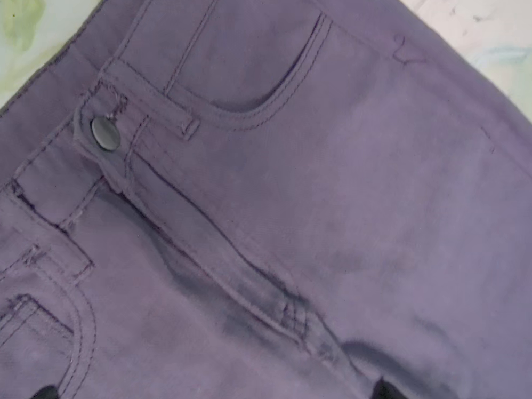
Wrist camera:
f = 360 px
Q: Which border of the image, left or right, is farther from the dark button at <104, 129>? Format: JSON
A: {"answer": "right"}
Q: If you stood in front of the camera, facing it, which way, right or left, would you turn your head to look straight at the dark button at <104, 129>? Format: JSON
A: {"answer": "right"}
